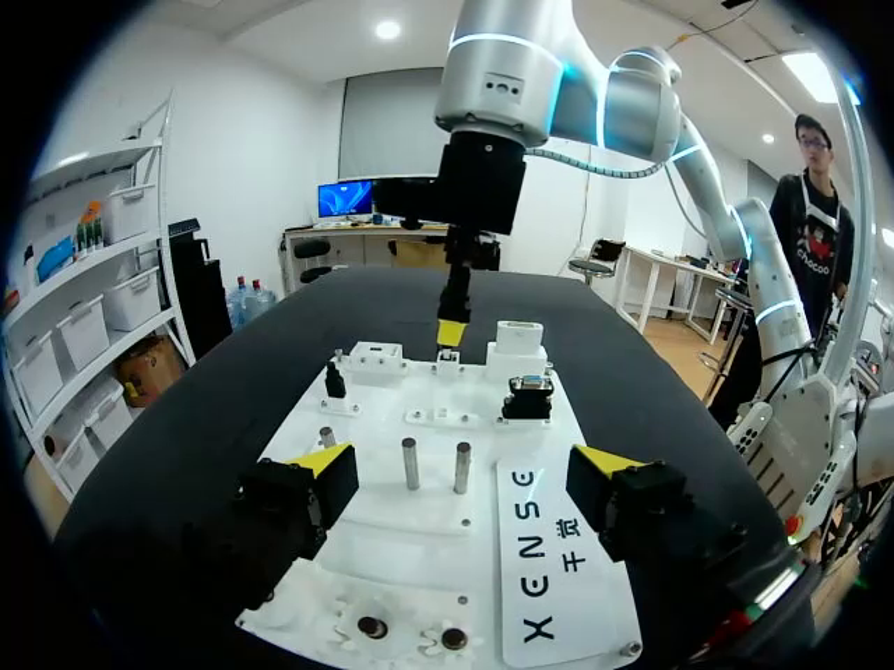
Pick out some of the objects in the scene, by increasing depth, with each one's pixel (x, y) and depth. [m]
silver metal peg: [408, 444]; 0.154 m
silver metal peg: [463, 464]; 0.155 m
black connector: [530, 398]; 0.222 m
black connector: [334, 381]; 0.227 m
white connector block: [517, 351]; 0.285 m
black office chair: [604, 254]; 1.919 m
white desk: [658, 261]; 1.948 m
black office chair: [316, 249]; 2.062 m
white desk: [362, 232]; 2.260 m
computer monitor: [342, 198]; 2.583 m

